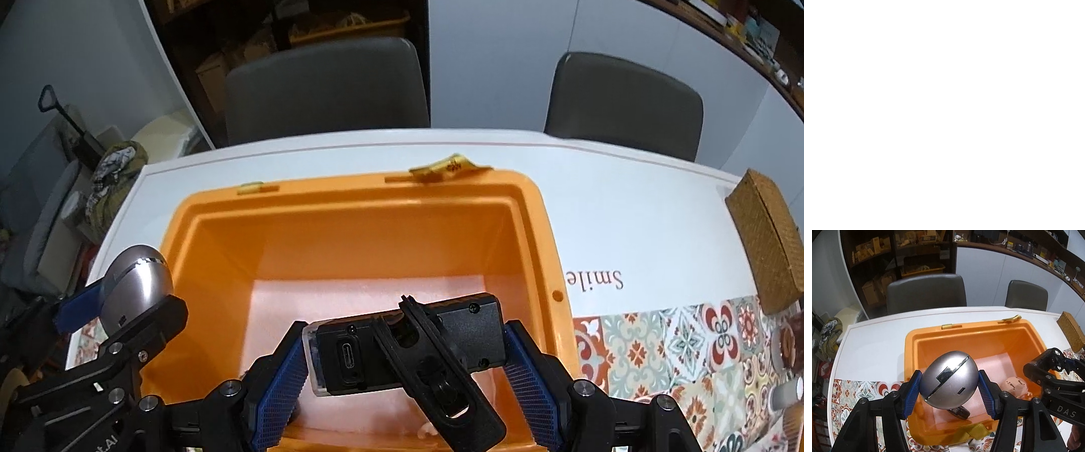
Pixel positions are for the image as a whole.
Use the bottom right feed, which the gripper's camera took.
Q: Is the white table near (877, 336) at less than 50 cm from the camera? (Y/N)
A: Y
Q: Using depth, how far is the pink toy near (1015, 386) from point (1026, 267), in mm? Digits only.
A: 1060
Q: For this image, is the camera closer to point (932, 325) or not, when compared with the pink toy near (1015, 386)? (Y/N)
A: N
